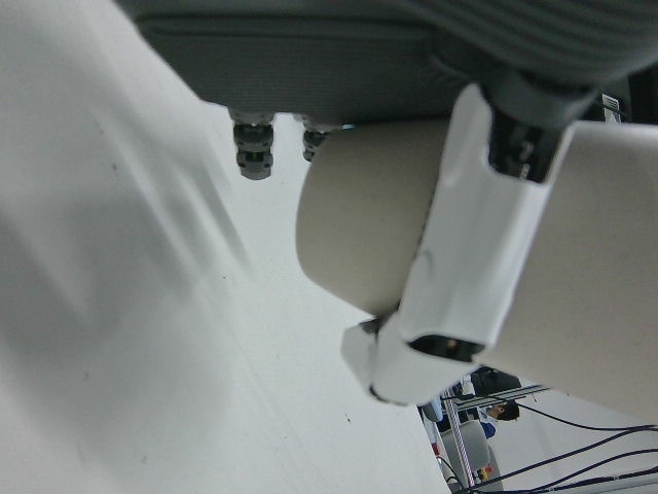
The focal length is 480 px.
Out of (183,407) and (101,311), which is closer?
(101,311)

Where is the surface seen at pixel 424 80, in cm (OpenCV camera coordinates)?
(2.1, -3.6, 10.5)

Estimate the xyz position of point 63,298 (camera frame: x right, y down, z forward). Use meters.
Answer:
(-0.086, 0.017, 0.153)

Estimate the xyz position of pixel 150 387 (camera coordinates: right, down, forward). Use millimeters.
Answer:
(-68, 54, 180)

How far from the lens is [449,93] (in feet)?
0.35

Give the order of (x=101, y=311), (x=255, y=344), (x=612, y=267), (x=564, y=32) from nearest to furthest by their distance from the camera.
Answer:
1. (x=564, y=32)
2. (x=612, y=267)
3. (x=101, y=311)
4. (x=255, y=344)

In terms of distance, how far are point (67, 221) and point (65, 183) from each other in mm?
14

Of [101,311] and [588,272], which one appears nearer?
[588,272]

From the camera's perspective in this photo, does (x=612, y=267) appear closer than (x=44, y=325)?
Yes

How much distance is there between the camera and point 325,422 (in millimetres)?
345

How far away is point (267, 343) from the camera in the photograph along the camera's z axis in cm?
28.7

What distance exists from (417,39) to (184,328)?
164mm

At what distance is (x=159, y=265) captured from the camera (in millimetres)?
206

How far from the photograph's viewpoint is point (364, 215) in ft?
0.39

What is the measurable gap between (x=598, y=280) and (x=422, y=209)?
0.132 ft

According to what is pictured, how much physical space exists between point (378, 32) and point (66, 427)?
0.458ft

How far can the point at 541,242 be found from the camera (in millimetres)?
103

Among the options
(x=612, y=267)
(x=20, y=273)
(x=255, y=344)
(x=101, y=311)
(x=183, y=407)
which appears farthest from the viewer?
(x=255, y=344)

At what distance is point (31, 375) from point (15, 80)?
0.313 feet

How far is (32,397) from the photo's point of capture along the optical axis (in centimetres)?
13.4

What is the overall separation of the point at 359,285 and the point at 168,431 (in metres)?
0.11

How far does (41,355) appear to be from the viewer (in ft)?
0.46

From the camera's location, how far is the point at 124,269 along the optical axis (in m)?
0.18
